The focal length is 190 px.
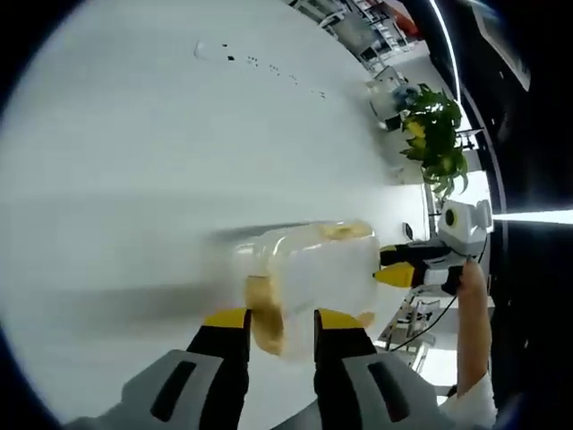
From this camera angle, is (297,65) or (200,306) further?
(297,65)

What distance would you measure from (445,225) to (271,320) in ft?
0.915

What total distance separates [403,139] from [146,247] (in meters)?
0.676

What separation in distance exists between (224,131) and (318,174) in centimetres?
15.1

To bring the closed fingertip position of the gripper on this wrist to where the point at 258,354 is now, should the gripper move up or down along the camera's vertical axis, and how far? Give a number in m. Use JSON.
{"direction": "down", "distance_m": 0.101}

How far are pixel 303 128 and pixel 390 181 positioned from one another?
41.6 cm

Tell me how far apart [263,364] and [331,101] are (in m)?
0.481

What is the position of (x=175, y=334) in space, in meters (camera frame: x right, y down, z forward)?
(-0.096, 0.100, 0.126)

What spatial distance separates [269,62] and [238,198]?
25.1 centimetres

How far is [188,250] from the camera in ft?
0.486

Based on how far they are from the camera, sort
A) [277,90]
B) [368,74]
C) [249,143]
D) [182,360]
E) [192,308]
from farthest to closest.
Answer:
[368,74], [277,90], [249,143], [192,308], [182,360]

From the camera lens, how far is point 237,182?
186 millimetres

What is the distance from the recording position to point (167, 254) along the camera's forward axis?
5.34 inches

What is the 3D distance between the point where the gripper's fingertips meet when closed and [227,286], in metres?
0.068

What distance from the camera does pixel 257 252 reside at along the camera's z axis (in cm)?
18.0

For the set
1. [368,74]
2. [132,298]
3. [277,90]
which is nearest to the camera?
[132,298]

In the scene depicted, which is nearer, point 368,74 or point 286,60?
point 286,60

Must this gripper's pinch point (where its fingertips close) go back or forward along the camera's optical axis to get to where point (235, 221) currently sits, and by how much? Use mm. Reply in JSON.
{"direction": "forward", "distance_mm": 57}

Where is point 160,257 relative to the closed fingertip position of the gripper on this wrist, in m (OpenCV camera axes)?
(-0.098, -0.021, 0.007)

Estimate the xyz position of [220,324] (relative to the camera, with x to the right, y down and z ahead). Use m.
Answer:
(-0.032, 0.053, 0.084)

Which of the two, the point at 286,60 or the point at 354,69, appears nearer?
the point at 286,60

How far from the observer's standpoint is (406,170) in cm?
52.9

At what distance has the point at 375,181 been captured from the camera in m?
0.435

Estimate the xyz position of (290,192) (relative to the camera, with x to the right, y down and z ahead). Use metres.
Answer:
(0.009, -0.037, 0.233)

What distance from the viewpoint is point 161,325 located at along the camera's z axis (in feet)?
0.394

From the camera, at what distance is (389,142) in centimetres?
53.6

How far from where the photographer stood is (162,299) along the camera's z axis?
12.6 cm
